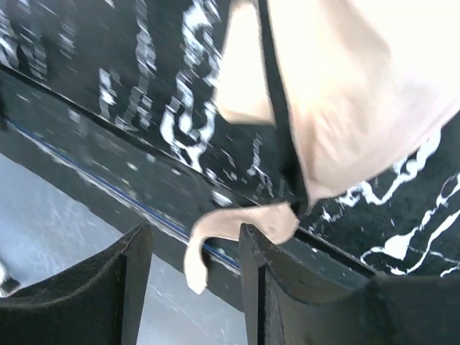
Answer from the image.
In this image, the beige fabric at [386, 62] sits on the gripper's right.
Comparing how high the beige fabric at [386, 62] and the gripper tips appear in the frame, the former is higher.
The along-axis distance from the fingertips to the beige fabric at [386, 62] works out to 22mm.
